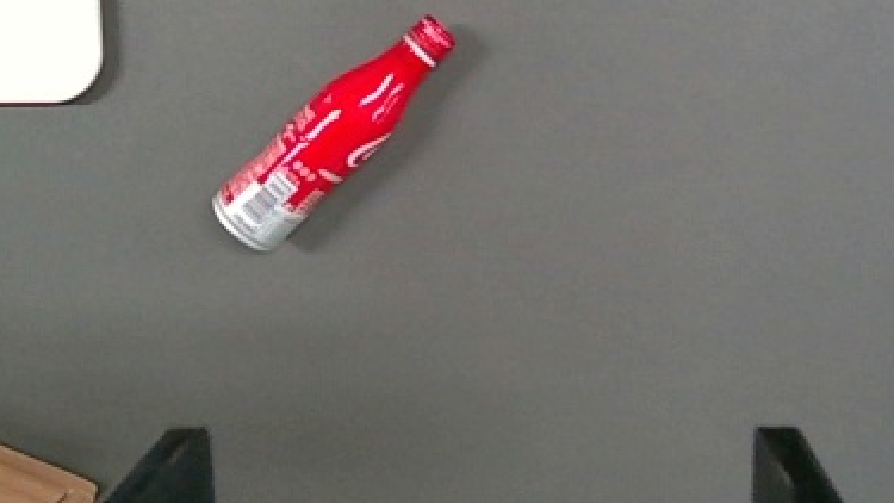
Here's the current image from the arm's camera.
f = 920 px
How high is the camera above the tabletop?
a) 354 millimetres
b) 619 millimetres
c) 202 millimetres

b

